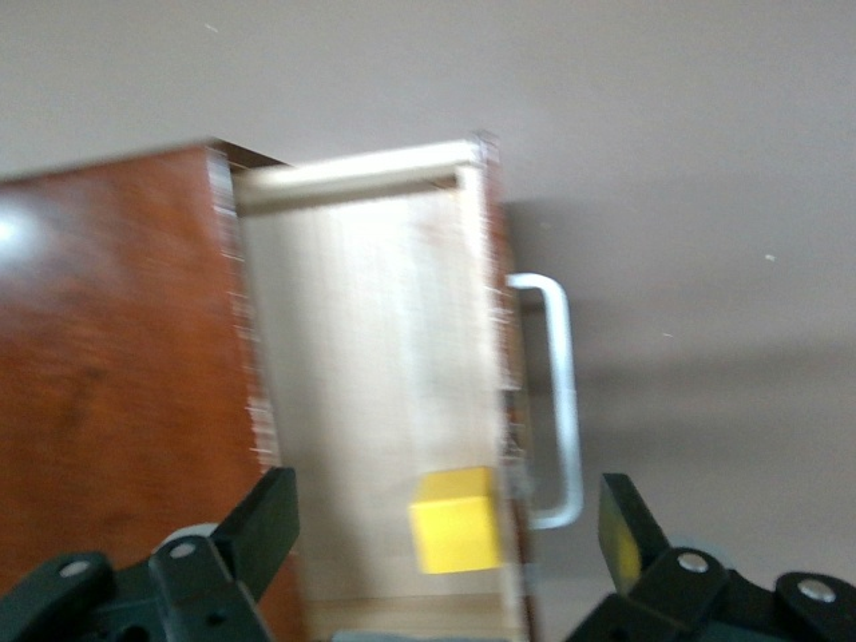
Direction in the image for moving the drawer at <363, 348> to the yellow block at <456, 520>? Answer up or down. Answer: down
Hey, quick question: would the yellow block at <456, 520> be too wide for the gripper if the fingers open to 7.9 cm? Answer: no
